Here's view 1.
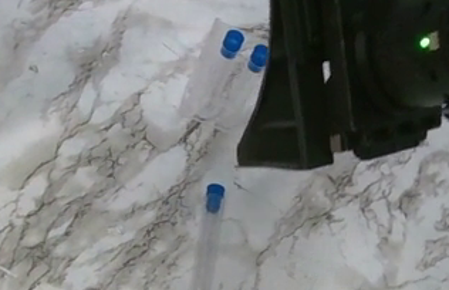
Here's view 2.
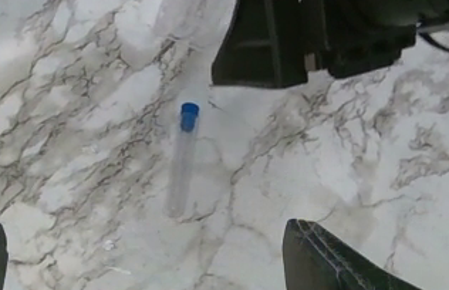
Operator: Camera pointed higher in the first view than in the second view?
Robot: yes
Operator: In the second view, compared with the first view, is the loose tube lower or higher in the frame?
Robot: higher
